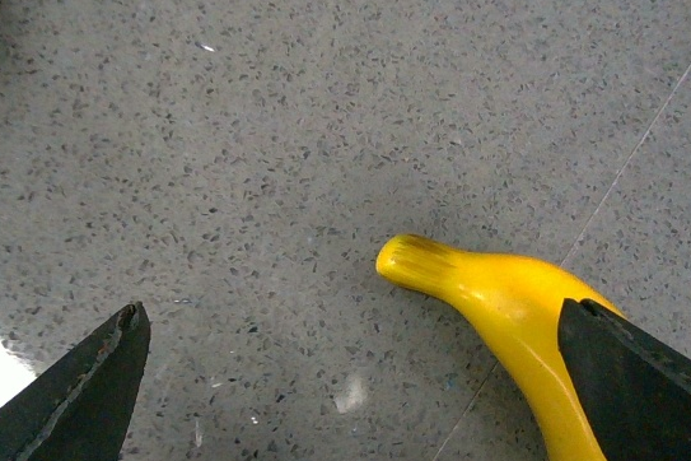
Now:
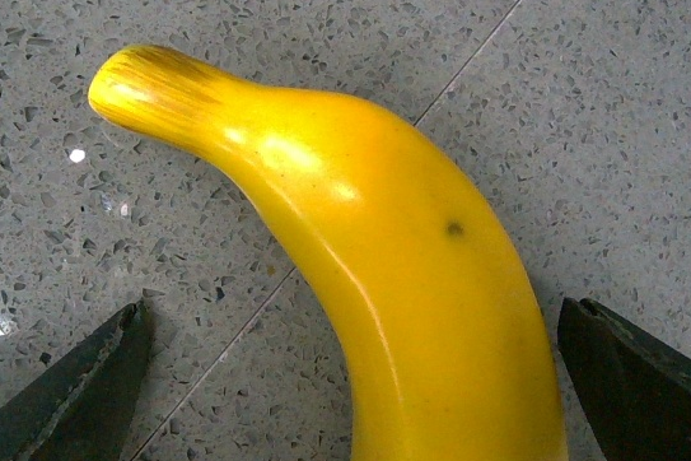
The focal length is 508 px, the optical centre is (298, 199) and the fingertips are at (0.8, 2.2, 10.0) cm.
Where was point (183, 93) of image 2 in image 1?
[434, 262]
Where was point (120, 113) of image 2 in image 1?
[399, 276]
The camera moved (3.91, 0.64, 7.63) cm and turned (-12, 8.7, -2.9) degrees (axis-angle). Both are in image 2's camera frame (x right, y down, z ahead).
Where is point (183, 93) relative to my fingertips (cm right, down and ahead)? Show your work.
In image 1: (434, 262)
Lens distortion: small
With the camera's turn undone = (434, 262) rotated by (12, -8.7, 2.9) degrees = (353, 159)
Disparity in x = 353 − 183 = 170 px
Pixels from centre = 353 − 298 = 55 px
Depth = (focal length × move right − pixels from centre × move ahead) / disparity = (508 × 3.91 − 55 × 7.63) / 170 = (1986.28 − 419.65) / 170 = 1566.63 / 170 = 9.2 cm
Right of the camera = (x − centre x) × depth / focal length = (183 − 298) × 9.2 / 508 = -2.1 cm
Down from the camera = (y − centre y) × depth / focal length = (93 − 199) × 9.2 / 508 = -1.9 cm
From the fingertips = (right, down, depth) − fingertips = (-2.1, -1.9, 9.2) − (0.8, 2.2, 10.0) = (-2.9, -4.1, -0.8) cm
If I closed now, would that point be between the fingertips? no
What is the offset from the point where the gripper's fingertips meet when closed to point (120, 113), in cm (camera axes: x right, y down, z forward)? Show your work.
In image 1: (399, 276)
Lens distortion: small
With the camera's turn undone = (399, 276) rotated by (12, -8.7, 2.9) degrees = (318, 171)
Disparity in x = 318 − 120 = 198 px
Pixels from centre = 318 − 298 = 20 px
Depth = (focal length × move right − pixels from centre × move ahead) / disparity = (508 × 3.91 − 20 × 7.63) / 198 = (1986.28 − 152.6) / 198 = 1833.68 / 198 = 9.3 cm
Right of the camera = (x − centre x) × depth / focal length = (120 − 298) × 9.3 / 508 = -3.3 cm
Down from the camera = (y − centre y) × depth / focal length = (113 − 199) × 9.3 / 508 = -1.6 cm
From the fingertips = (right, down, depth) − fingertips = (-3.3, -1.6, 9.3) − (0.8, 2.2, 10.0) = (-4.1, -3.8, -0.7) cm
If I closed now, would that point be between the fingertips? no
